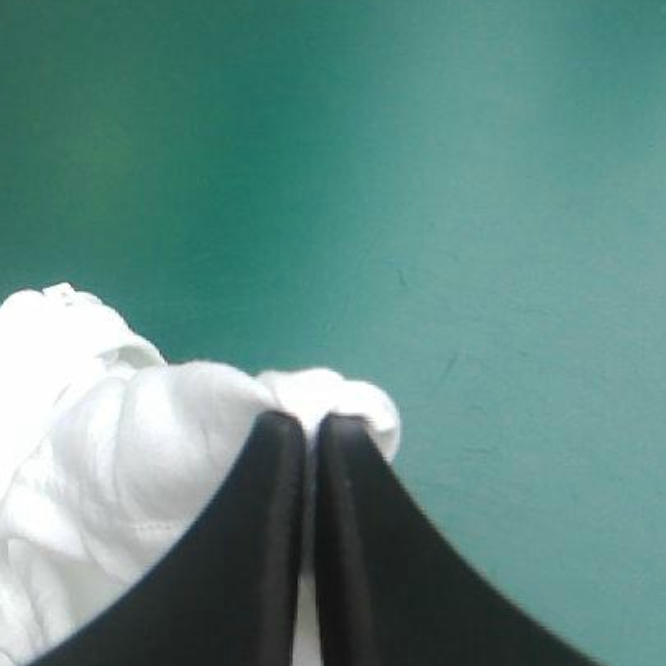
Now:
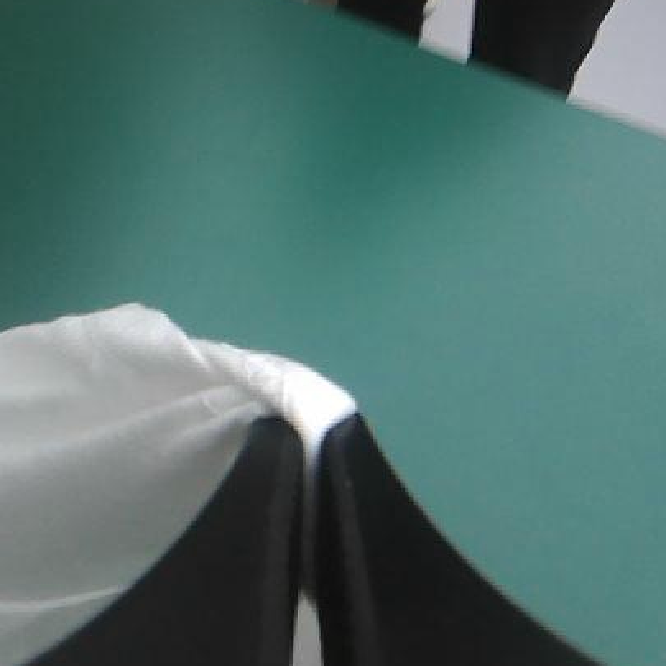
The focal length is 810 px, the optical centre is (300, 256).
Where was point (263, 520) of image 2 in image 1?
on the gripper
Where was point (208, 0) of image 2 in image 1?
out of view
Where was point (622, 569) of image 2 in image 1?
out of view
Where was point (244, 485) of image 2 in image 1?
on the gripper
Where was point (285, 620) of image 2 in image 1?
on the gripper
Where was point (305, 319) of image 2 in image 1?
[581, 189]
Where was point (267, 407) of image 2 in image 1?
moved
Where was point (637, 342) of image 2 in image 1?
out of view
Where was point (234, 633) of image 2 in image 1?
on the gripper
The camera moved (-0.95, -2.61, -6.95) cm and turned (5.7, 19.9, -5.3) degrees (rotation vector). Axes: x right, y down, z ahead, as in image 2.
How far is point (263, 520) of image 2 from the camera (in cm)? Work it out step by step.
Same point in image 1: it moves with the camera, so can't triangulate
Depth ≈ 8.7 cm
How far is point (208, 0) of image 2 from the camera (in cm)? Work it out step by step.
Same point in image 1: out of view, so can't triangulate
Depth ≈ 66.3 cm
